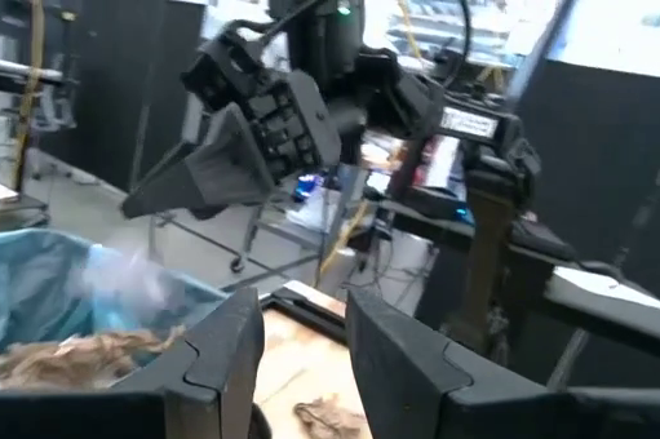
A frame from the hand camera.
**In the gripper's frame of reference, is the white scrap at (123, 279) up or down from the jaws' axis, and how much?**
down by 89 millimetres

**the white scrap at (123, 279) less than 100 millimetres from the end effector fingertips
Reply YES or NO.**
NO

